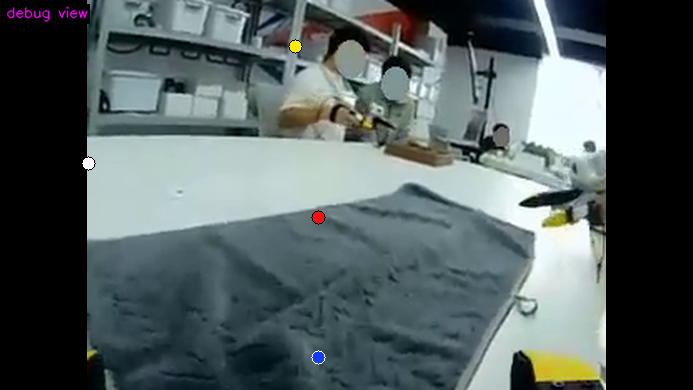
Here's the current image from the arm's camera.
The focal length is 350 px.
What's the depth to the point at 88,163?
57 centimeters
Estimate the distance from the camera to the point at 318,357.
22 centimeters
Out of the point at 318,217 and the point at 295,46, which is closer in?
the point at 318,217
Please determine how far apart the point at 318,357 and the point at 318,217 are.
30 centimeters
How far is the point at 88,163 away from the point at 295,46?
234 centimeters
